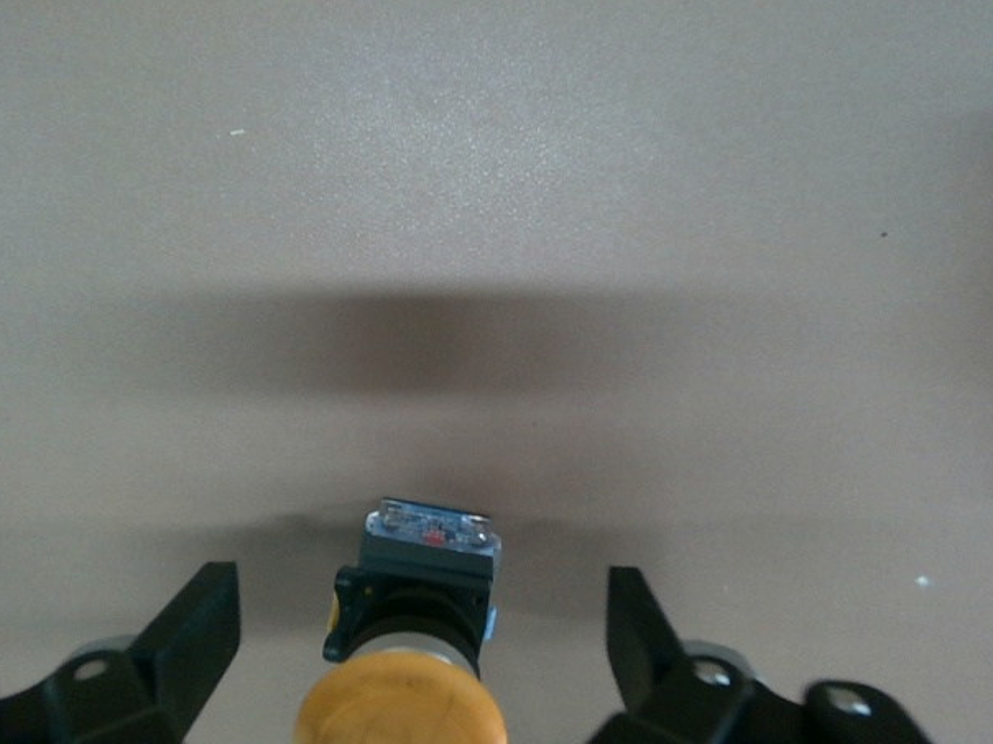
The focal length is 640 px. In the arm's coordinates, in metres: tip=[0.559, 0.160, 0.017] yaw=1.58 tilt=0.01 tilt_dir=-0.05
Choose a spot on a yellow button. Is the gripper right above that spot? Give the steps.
Yellow button: at (408, 705)
Going straight down, the gripper lands at: (429, 583)
Error right in the image ~ -0.001 m
Error up in the image ~ 0.007 m, ignoring height (the point only appears below the landing spot because of the viewpoint)
Image right, in the arm's axes = (cos(yaw), sin(yaw)) = (cos(1.58), sin(1.58)) = (-0.009, 1.000)
Image up, in the arm's axes = (-sin(yaw), cos(yaw)) = (-1.000, -0.009)
Move = error right * image right + error up * image up = -0.001 * (-0.009, 1.000) + 0.007 * (-1.000, -0.009) = (-0.007, -0.001) m
New position = tip + move = (0.559, 0.160) + (-0.007, -0.001) = (0.552, 0.159) m
Distance to move = sqrt((-0.007)**2 + (-0.001)**2) = 0.007 m
Lined up (within 0.02 m)? 0.007 < 0.02, so yes
